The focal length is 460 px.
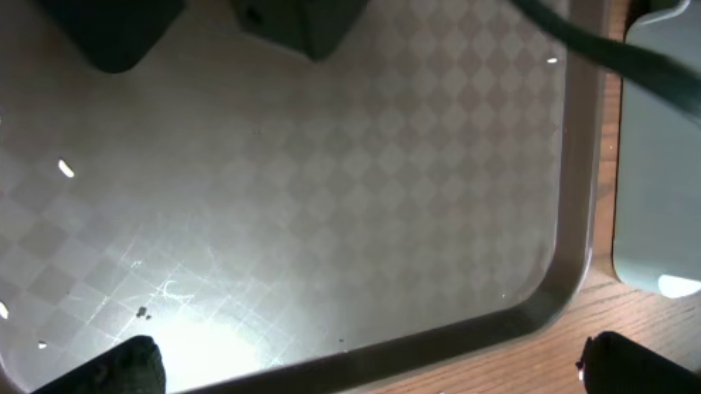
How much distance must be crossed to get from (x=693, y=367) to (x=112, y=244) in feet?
1.414

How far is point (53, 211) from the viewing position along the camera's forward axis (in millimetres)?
169

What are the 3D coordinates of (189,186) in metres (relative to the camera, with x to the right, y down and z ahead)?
(-0.064, -0.004, 0.186)

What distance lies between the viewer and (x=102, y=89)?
0.553 ft

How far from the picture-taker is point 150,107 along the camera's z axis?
175 millimetres

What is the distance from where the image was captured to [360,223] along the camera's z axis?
218 millimetres

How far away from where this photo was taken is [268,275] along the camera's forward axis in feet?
0.673

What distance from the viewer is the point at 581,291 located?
0.955 feet

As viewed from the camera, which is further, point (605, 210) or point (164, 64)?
point (605, 210)

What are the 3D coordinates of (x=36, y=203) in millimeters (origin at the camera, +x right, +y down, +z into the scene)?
(-112, 2, 167)

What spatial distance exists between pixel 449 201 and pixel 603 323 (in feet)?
0.542

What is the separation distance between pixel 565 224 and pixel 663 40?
0.379 ft

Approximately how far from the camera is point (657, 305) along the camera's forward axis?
0.327 meters

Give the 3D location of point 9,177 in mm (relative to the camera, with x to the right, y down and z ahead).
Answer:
(-118, -7, 163)

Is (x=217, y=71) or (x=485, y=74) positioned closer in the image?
(x=217, y=71)

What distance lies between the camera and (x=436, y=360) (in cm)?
23.7

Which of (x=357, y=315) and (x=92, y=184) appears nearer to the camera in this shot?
(x=92, y=184)

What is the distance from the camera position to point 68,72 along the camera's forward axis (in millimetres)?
164

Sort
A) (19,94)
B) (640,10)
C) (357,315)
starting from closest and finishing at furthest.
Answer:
(19,94), (357,315), (640,10)

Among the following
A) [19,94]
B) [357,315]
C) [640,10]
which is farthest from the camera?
[640,10]

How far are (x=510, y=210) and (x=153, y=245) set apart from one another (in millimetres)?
180

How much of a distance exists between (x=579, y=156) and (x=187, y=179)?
20.8 cm
